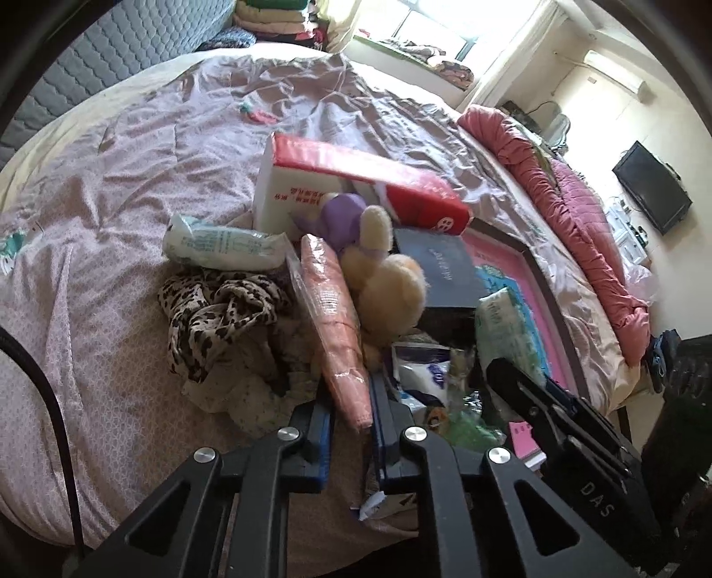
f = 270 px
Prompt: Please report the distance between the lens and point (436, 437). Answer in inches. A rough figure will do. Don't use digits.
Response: three inches

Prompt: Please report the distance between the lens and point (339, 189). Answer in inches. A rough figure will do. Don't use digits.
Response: seven inches

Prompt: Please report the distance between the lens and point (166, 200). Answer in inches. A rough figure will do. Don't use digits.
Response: seven inches

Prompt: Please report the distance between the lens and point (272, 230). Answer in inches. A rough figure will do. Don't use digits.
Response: seven inches

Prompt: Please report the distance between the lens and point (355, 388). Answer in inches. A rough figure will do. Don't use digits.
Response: four inches

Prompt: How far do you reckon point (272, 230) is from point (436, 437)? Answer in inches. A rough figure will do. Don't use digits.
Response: seven inches

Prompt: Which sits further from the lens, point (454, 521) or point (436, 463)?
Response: point (436, 463)

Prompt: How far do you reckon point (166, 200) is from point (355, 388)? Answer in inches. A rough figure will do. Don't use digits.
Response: nine inches

